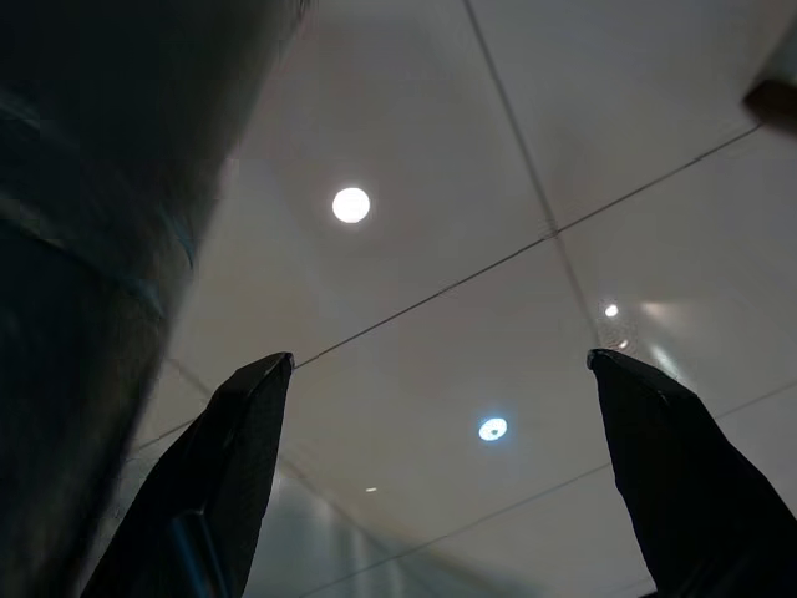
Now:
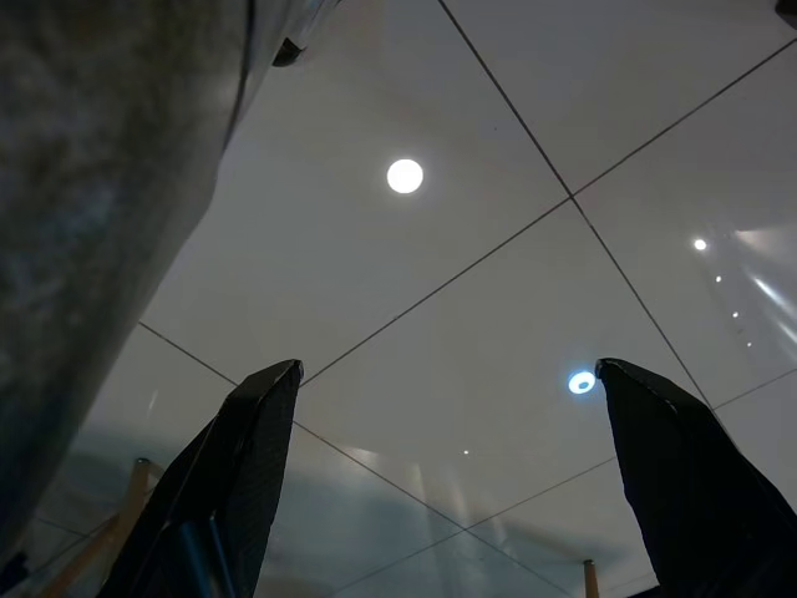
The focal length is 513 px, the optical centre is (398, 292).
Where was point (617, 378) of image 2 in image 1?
on the gripper
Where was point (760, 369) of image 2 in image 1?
hidden
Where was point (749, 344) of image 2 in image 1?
hidden
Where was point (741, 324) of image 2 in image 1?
hidden
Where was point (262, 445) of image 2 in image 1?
on the gripper
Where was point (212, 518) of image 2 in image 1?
on the gripper
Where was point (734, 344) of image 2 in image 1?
hidden
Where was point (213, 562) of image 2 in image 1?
on the gripper
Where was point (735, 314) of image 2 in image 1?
hidden
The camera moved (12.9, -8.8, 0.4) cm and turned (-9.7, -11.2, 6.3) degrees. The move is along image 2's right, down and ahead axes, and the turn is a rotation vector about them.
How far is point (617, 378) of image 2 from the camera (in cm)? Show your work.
Match in image 1: it moves with the camera, so can't triangulate
Estimated depth: about 10.8 cm
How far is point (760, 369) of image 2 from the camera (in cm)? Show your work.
Match in image 1: hidden, so can't triangulate
Estimated depth: about 96.3 cm
